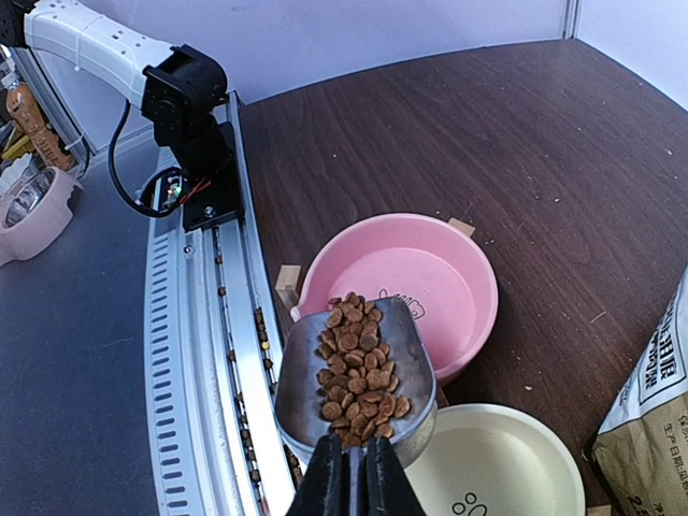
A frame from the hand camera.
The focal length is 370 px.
depth of the spot at pixel (x=169, y=180)
I need it in mm. No need to be exact. Digits only.
429
i need the depth for the spot at pixel (x=184, y=239)
I need it in mm. No need to be exact. Digits only.
357
Is it the spot at pixel (x=409, y=474) or the spot at pixel (x=440, y=349) that's closer to the camera?
spot at pixel (x=409, y=474)
